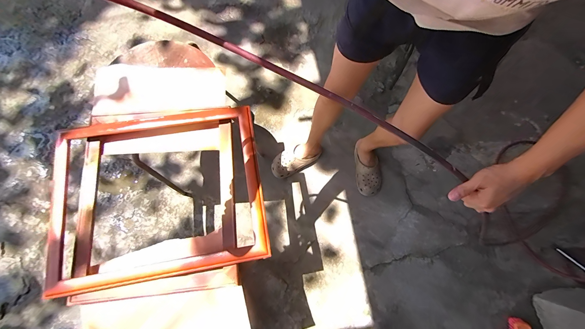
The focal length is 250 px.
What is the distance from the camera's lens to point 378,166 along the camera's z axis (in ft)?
3.691

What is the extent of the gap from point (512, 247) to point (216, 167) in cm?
135.2

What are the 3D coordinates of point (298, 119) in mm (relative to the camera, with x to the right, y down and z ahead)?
(33, -226, 1244)

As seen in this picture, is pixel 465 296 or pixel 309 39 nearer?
pixel 465 296

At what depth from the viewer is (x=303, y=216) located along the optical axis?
1107mm

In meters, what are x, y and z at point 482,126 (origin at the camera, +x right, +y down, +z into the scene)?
(0.956, -0.191, 1.235)

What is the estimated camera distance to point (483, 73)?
1.660ft

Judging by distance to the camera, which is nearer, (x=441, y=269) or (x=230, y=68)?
(x=441, y=269)

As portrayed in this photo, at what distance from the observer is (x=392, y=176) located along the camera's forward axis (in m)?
1.153

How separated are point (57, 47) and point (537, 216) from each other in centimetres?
254.4

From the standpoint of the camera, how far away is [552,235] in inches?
42.36

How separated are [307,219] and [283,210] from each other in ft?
0.382

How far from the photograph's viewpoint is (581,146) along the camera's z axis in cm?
35.0

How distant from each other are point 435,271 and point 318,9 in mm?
1480

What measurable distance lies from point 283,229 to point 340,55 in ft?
2.444

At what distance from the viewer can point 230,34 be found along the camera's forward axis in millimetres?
1392

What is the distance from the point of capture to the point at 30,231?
1.092m

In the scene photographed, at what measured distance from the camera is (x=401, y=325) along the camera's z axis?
3.238 feet

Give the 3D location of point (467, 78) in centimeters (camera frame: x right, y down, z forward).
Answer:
(38.2, -18.7, 53.5)

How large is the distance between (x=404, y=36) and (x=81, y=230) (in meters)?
0.904

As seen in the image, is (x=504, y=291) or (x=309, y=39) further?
(x=309, y=39)
